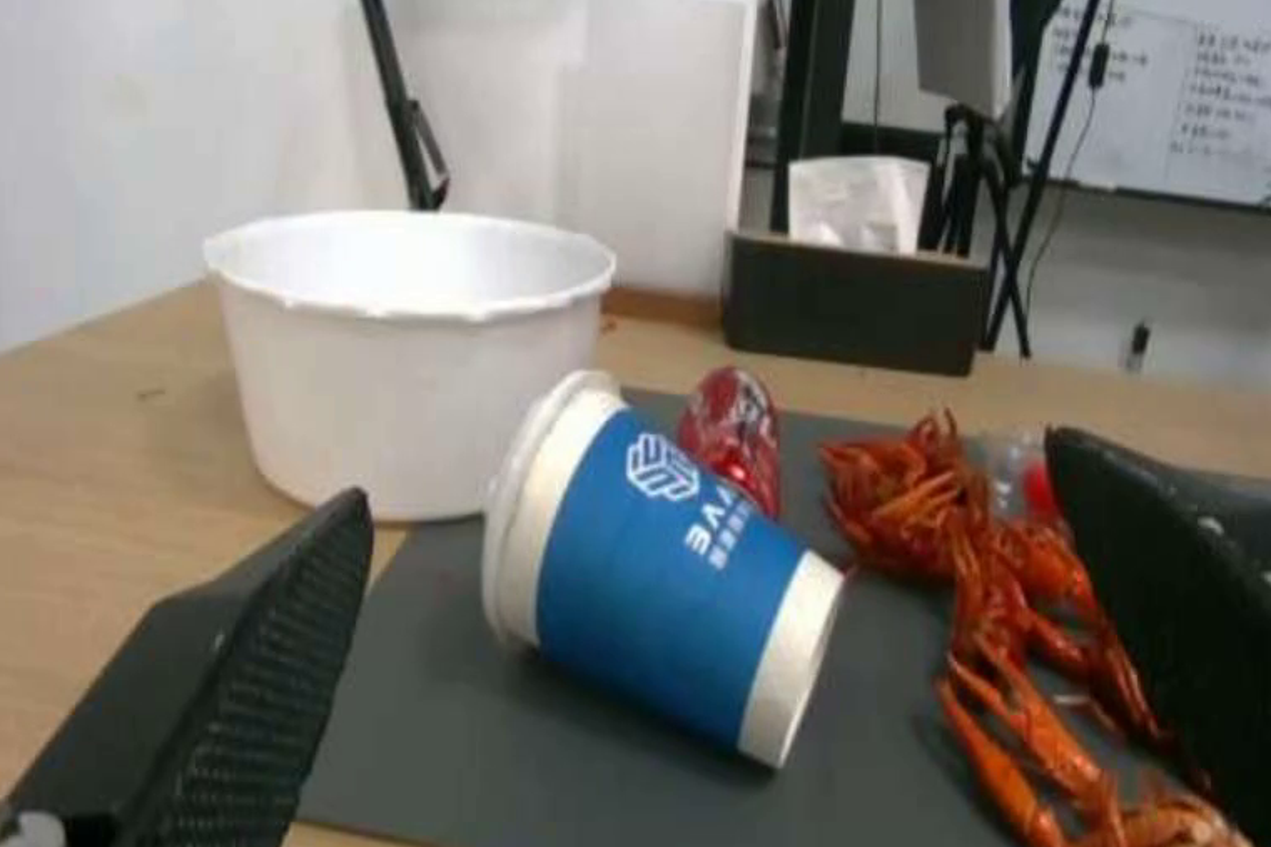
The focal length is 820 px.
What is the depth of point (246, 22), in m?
0.827
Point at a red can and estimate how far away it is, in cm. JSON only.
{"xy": [729, 430], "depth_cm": 37.2}
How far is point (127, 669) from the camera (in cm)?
8.0
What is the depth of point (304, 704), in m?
0.095
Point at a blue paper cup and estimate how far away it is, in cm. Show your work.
Position in the image: (628, 563)
Edge pixels: (499, 478), (826, 642)
Size in the image = √((826 − 499)² + (642 − 478)²) = 366 px
True size ≈ 12.0 cm
Distance = focal length × true size ÷ size in the image = 820 × 12.0 ÷ 366 = 26.9 cm
